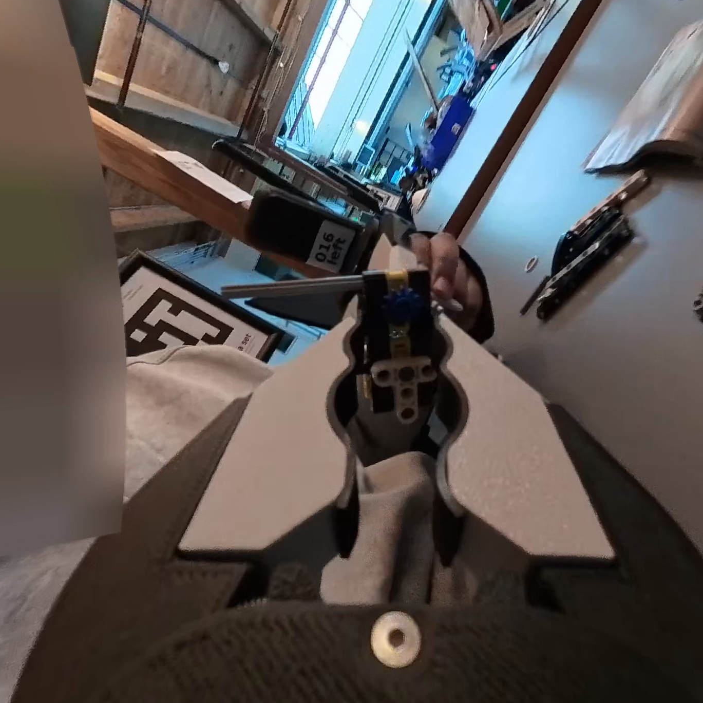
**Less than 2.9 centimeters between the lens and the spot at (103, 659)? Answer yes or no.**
no

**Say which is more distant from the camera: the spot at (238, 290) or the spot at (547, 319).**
spot at (547, 319)

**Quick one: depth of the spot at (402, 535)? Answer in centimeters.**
26.2

